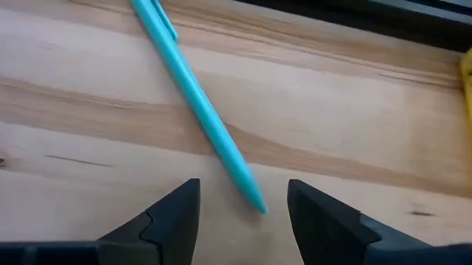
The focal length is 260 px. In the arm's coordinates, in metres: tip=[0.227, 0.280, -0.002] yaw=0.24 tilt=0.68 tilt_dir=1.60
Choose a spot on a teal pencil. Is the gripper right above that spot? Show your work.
Teal pencil: at (199, 101)
Spot straight below the gripper: (244, 195)
Gap right in the picture ≈ -0.021 m
Gap up in the picture ≈ 0.044 m
Picture right, in the arm's axes = (cos(yaw), sin(yaw)) = (cos(0.24), sin(0.24)) = (0.971, 0.238)
Picture up, in the arm's axes = (-sin(yaw), cos(yaw)) = (-0.238, 0.971)
Move = gap right · picture right + gap up · picture up = -0.021 · (0.971, 0.238) + 0.044 · (-0.238, 0.971) = (-0.031, 0.038) m
Target = tip + move = (0.227, 0.280) + (-0.031, 0.038) = (0.196, 0.318) m
Length of the move = √((-0.031)² + 0.038²) = 0.049 m
Lined up (within 0.02 m)? 0.049 ≥ 0.02, so no
